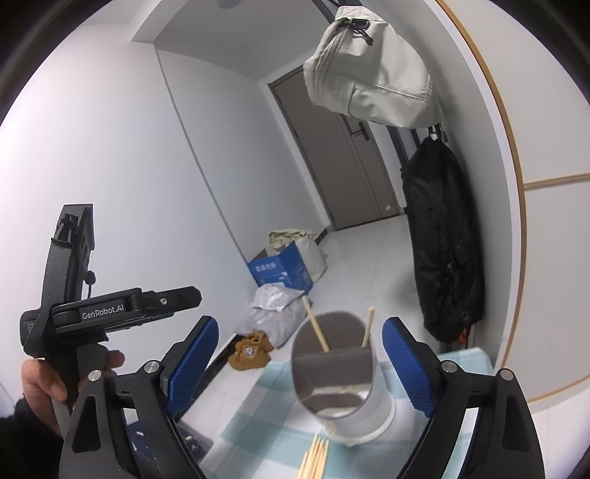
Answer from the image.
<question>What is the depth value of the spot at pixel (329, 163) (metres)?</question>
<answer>about 2.400 m</answer>
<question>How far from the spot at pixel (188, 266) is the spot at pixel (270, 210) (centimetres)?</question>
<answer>about 94.7 cm</answer>
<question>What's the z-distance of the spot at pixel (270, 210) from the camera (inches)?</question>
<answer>about 75.4 in</answer>
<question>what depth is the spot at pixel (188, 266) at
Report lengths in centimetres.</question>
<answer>about 116.8 cm</answer>
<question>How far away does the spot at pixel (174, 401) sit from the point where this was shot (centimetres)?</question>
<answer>about 6.0 cm</answer>
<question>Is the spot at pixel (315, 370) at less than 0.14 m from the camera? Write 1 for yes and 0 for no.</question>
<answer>0</answer>
